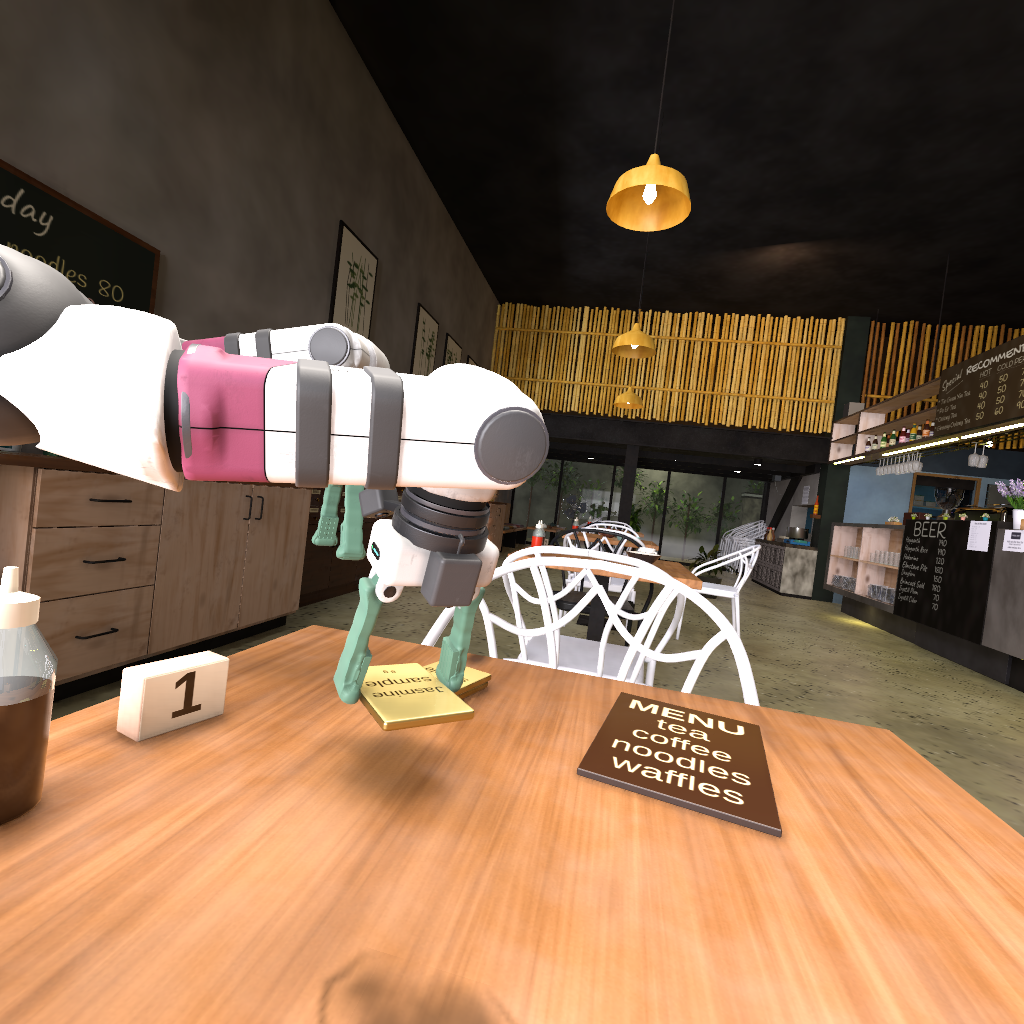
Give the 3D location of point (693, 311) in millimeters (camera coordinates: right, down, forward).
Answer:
(2972, -3283, 8592)

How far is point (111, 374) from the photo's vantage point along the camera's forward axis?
0.22 m

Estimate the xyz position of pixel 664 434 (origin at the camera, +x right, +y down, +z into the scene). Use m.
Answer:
(2.499, -1.270, 8.599)

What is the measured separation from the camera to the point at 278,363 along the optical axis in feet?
0.84

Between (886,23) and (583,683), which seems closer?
(583,683)

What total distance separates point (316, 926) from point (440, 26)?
5.29 metres

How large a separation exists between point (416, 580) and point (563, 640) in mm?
1714

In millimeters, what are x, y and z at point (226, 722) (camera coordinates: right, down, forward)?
(-241, 178, 443)

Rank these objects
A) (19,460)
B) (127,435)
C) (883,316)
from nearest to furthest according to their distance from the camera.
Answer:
(127,435) < (19,460) < (883,316)

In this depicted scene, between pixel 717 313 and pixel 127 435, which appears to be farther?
pixel 717 313

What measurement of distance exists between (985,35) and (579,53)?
8.832 ft

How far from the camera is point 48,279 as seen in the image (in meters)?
0.22

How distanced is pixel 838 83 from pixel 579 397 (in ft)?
19.48

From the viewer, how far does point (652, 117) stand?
178.59 inches

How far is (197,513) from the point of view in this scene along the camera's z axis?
2.45 meters

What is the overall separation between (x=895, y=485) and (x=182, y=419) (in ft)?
31.94

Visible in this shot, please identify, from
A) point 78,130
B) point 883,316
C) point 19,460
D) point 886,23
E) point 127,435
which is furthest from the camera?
point 883,316

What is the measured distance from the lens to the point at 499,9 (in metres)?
3.71

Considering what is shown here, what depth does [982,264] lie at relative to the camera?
20.312 ft

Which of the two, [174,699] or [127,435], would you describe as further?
[174,699]

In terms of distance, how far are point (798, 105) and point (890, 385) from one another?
5227 mm

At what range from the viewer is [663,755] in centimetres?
46.6

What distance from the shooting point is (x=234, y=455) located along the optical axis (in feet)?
0.79
